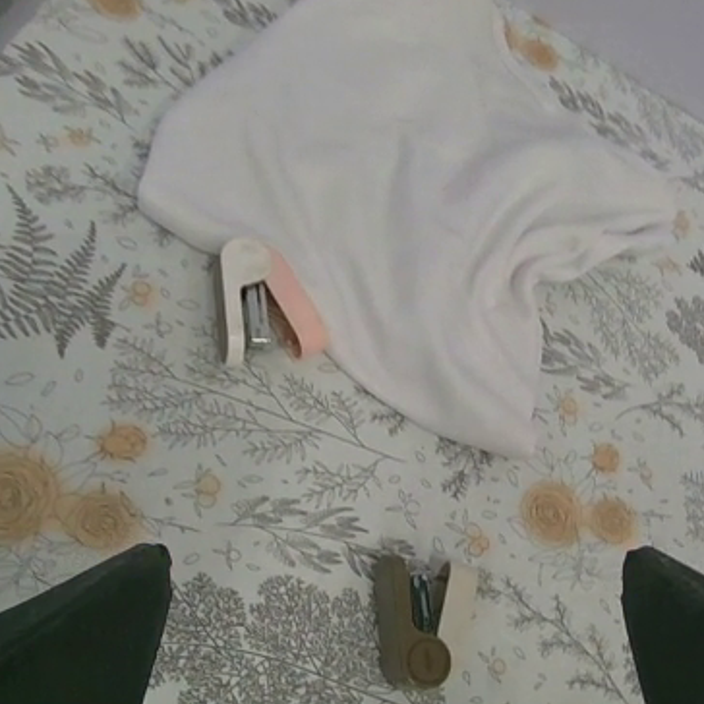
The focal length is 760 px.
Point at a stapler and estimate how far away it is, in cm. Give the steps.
Position in the image: (265, 308)
Edges: (262, 243), (274, 345)
Span in pixels = √((274 - 262)² + (345 - 243)²) = 103 px
Physical span ≈ 5.2 cm
Distance from the camera = focal length · physical span / span in pixels = 760 · 5.2 / 103 = 38.4 cm
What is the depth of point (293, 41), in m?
0.452
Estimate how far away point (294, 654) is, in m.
0.358
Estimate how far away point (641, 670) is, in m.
0.138
